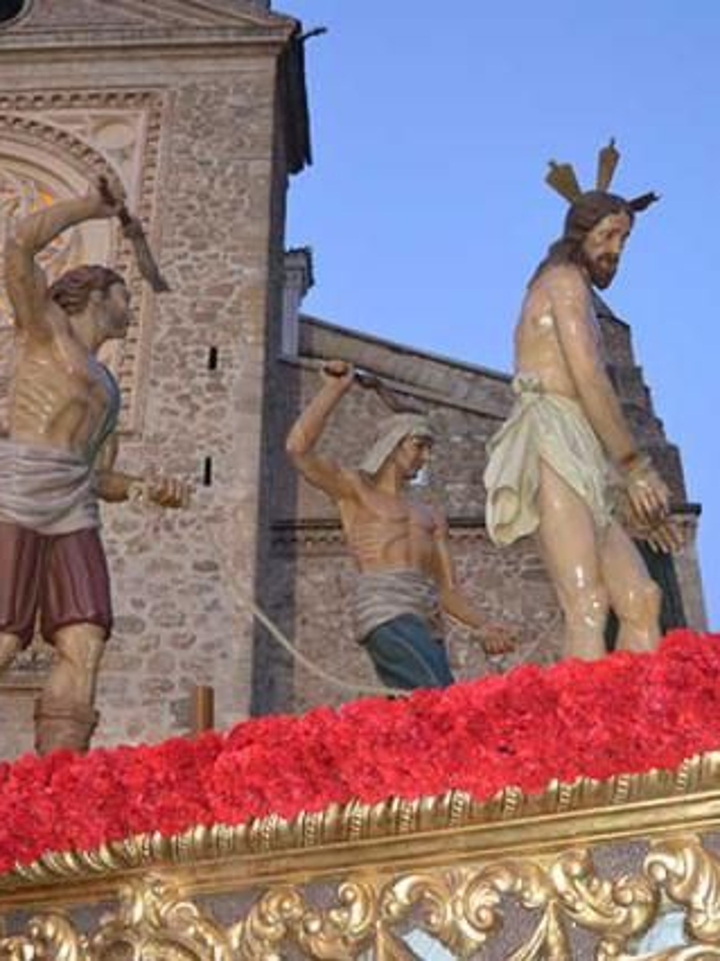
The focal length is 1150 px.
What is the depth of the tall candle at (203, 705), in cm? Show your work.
Edges: (203, 684), (203, 732)
Physical size ≈ 15.9 cm
Size in pixels = 732 − 684 = 48 px
Distance = focal length × physical size / size in pixels = 1150 × 15.9 / 48 = 380.9 cm
